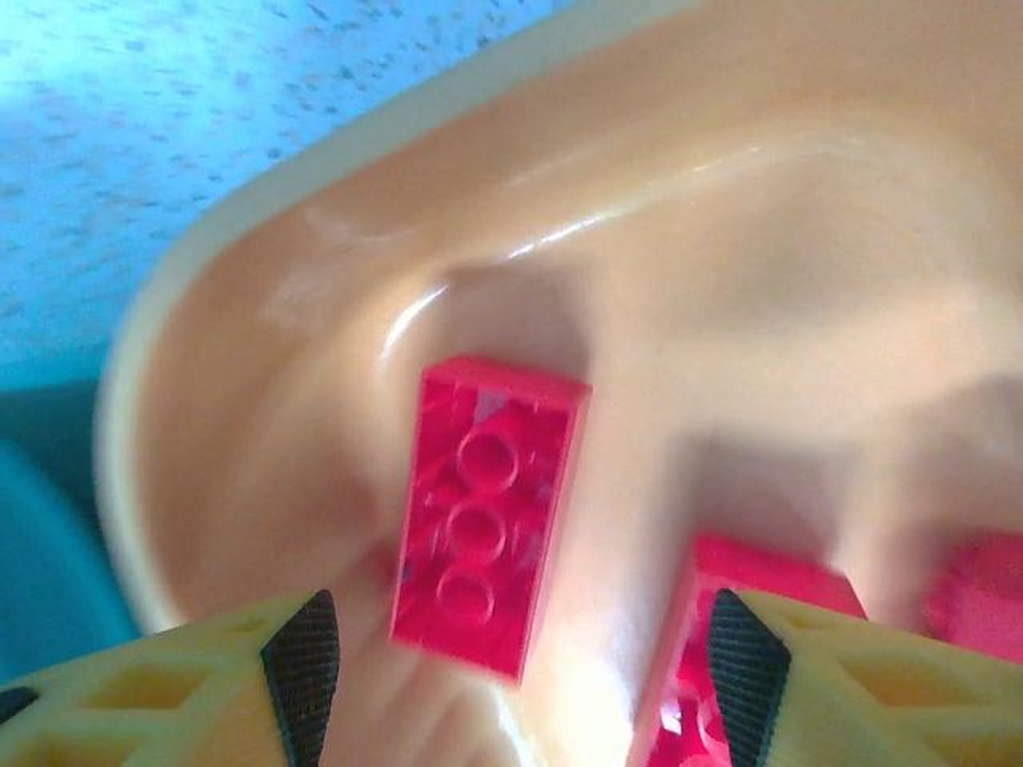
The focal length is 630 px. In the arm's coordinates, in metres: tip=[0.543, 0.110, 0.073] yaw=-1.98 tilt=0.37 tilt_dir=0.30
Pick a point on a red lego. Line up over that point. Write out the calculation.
Red lego: pixel (485, 512)
Going straight down, the gripper lands at: (565, 528)
Gap right in the image ≈ -0.015 m
Gap up in the image ≈ 0.004 m
Image right, in the arm's axes = (cos(yaw), sin(yaw)) = (cos(-1.98), sin(-1.98)) = (-0.398, -0.917)
Image up, in the arm's axes = (-sin(yaw), cos(yaw)) = (0.917, -0.398)
Move = gap right × image right + gap up × image up = -0.015 × (-0.398, -0.917) + 0.004 × (0.917, -0.398) = (0.010, 0.012) m
Goal = tip + move = (0.543, 0.110) + (0.010, 0.012) = (0.553, 0.122) m
Distance to move = √(0.010² + 0.012²) = 0.016 m
Lined up to begin with (within 0.02 m)? 0.016 < 0.02, so yes
